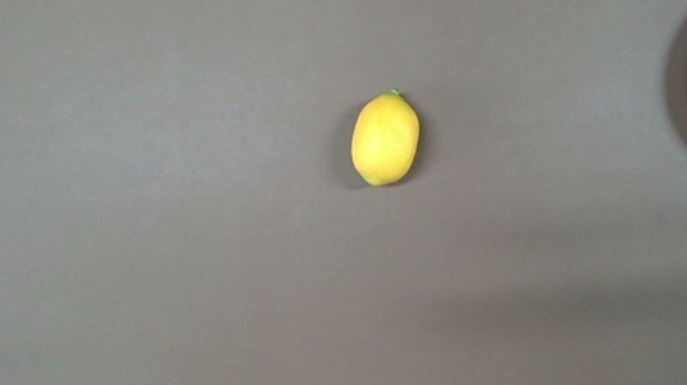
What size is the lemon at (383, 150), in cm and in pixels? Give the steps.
Real size: about 8.6 cm
Edge pixels: (379, 183), (391, 92)
Apparent size = sqrt((391 - 379)^2 + (183 - 92)^2) = 92 px
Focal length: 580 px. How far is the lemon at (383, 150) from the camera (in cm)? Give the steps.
Distance from the camera = focal length * real size / apparent size = 580 * 8.6 / 92 = 54.2 cm
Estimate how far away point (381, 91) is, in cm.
58.5
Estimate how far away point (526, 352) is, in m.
0.611
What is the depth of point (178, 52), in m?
0.584
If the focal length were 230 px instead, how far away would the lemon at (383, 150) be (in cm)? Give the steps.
Distance from the camera = focal length * real size / apparent size = 230 * 8.6 / 92 = 21.5 cm
